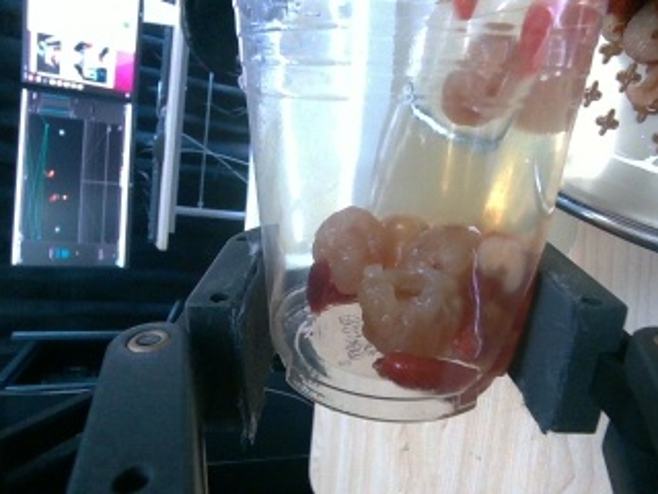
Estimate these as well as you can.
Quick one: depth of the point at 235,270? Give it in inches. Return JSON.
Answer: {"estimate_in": 3.4}
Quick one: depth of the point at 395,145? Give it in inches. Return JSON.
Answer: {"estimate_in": 2.6}
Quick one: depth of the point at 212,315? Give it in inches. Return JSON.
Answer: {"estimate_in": 2.9}
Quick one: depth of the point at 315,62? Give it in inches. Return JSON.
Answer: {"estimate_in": 2.5}
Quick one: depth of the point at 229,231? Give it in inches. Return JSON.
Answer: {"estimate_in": 79.0}
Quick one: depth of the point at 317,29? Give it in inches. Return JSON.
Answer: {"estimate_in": 2.4}
